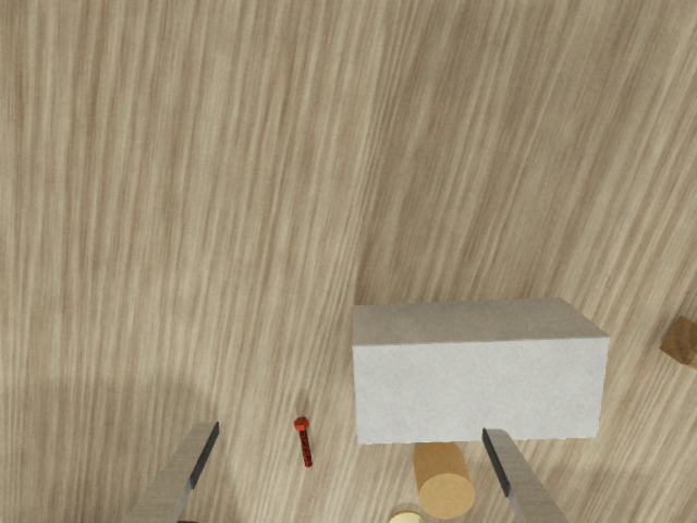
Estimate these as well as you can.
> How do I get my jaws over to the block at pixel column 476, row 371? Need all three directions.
Right 0.046 m, up 0.004 m, forward 0.029 m.
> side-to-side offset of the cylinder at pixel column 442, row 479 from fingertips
Right 0.041 m.
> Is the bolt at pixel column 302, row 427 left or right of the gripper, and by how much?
Left 0.024 m.
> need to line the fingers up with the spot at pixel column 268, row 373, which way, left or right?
Left.
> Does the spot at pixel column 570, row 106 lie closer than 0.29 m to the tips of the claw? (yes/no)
Yes.
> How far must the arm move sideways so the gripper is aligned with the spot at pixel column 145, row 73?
Left 0.082 m.
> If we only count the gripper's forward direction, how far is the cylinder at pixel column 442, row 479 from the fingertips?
0.045 m.
